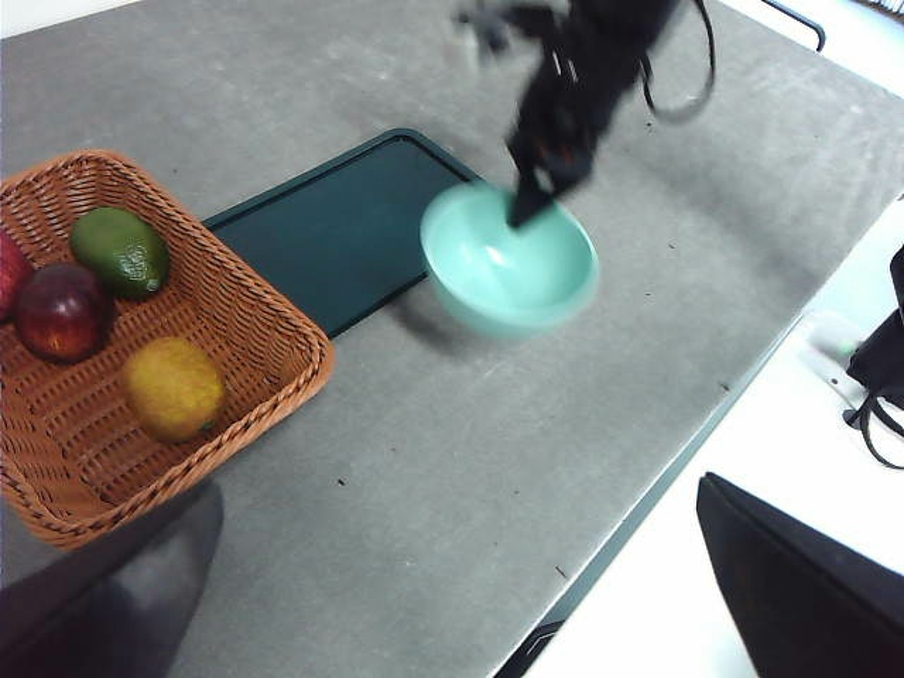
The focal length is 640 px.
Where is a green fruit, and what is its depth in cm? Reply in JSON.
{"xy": [110, 240], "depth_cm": 45.3}
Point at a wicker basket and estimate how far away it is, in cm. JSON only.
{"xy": [82, 472], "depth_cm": 40.8}
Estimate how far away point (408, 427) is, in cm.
46.8
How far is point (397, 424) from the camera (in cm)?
46.8
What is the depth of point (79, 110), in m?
0.628
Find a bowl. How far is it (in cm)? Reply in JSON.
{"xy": [510, 281], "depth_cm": 50.0}
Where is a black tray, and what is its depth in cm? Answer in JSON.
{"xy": [331, 236], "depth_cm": 56.7}
